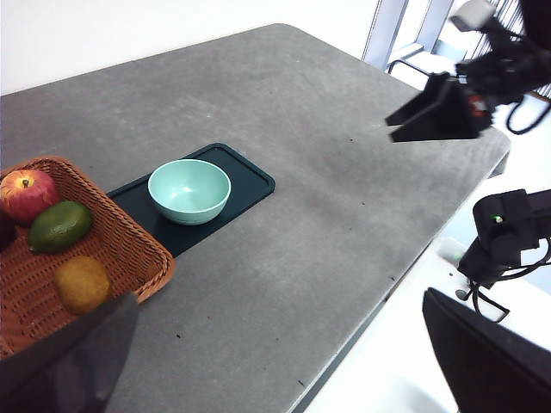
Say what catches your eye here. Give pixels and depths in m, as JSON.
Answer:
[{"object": "green fruit", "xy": [58, 226], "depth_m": 0.496}, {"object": "red apple", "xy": [26, 194], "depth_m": 0.501}, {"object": "wicker basket", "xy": [129, 249], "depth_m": 0.514}, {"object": "yellowish fruit", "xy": [82, 284], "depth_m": 0.447}]

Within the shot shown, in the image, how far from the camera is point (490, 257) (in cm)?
56.7

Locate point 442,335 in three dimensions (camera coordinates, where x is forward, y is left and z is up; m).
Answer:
(0.108, -0.044, -0.036)

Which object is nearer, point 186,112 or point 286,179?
point 286,179

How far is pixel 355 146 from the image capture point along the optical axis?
0.84 metres

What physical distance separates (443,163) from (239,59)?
579 millimetres

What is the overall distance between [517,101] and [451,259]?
0.28 m

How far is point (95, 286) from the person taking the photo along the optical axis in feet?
1.49

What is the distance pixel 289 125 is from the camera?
85.4cm

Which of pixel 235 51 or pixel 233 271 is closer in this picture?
pixel 233 271

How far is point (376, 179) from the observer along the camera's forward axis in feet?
2.52

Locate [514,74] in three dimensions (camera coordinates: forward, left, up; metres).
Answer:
(0.426, -0.252, 0.144)

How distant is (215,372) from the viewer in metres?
0.46

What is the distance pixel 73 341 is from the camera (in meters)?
0.09

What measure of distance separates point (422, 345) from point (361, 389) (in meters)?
0.11

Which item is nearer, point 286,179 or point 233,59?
point 286,179

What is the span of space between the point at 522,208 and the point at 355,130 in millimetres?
430

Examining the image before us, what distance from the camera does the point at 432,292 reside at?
0.383 feet
